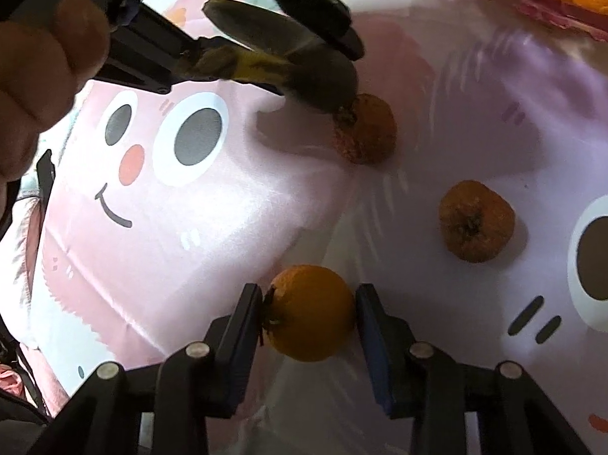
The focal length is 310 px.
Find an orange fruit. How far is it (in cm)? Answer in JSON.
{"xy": [308, 309], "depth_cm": 10.9}
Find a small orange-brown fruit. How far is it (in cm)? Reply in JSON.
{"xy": [478, 220], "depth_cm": 10.1}
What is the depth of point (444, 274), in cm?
12.4
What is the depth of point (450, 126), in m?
0.135
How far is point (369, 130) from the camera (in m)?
0.128
